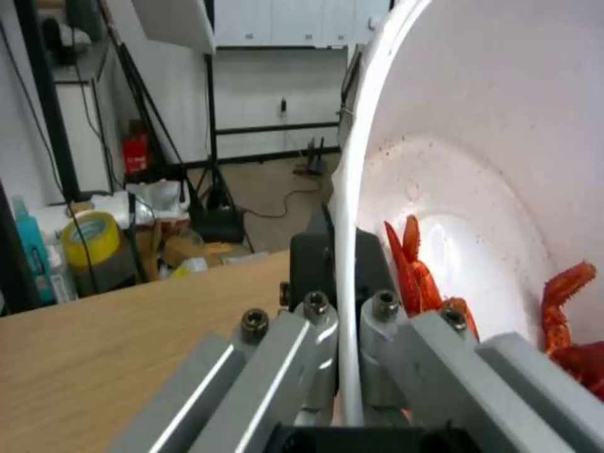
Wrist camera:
How much farther than pixel column 558, row 189 is pixel column 48, row 371 from the camera, in m?
0.23 metres
How much farther than pixel column 115, row 94 is pixel column 311, row 148 from the camera, in m?
1.09 metres
How much farther than pixel column 450, row 94 is pixel column 198, row 92 from the camera, in m?
2.42 metres
Now find how far pixel column 558, row 189 is from pixel column 450, row 94. Give it in m.
0.09 metres
Measure how far pixel column 311, row 148 and pixel column 115, row 94 are from each other. Give it in m.
1.74 metres
